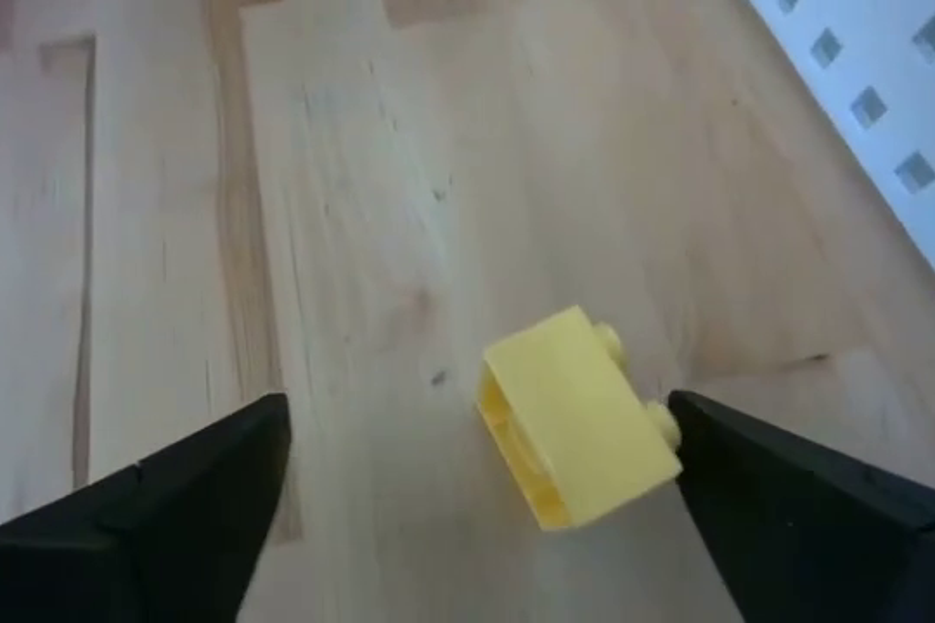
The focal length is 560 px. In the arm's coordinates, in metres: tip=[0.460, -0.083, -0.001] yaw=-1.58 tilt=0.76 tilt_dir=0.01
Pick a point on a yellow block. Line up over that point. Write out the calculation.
Yellow block: pixel (589, 442)
Spot straight below the gripper: (482, 414)
Error right in the picture ≈ 0.015 m
Error up in the picture ≈ -0.010 m
Picture right, in the arm's axes = (cos(yaw), sin(yaw)) = (cos(-1.58), sin(-1.58)) = (-0.009, -1.000)
Picture up, in the arm's axes = (-sin(yaw), cos(yaw)) = (1.000, -0.009)
Move = error right × picture right + error up × picture up = 0.015 × (-0.009, -1.000) + (-0.010) × (1.000, -0.009) = (-0.010, -0.015) m
Target = tip + move = (0.460, -0.083) + (-0.010, -0.015) = (0.450, -0.098) m
Length of the move = √((-0.010)² + (-0.015)²) = 0.018 m
Lined up before the move (within 0.02 m)? 0.018 < 0.02, so yes
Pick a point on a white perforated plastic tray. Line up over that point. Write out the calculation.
White perforated plastic tray: pixel (882, 52)
Spot straight below the gripper: (482, 414)
Error right in the picture ≈ 0.095 m
Error up in the picture ≈ 0.081 m
Picture right, in the arm's axes = (cos(yaw), sin(yaw)) = (cos(-1.58), sin(-1.58)) = (-0.009, -1.000)
Picture up, in the arm's axes = (-sin(yaw), cos(yaw)) = (1.000, -0.009)
Move = error right × picture right + error up × picture up = 0.095 × (-0.009, -1.000) + 0.081 × (1.000, -0.009) = (0.080, -0.096) m
Target = tip + move = (0.460, -0.083) + (0.080, -0.096) = (0.540, -0.179) m
Length of the move = √(0.080² + (-0.096)²) = 0.125 m
Lined up before the move (within 0.02 m)? 0.125 ≥ 0.02, so no
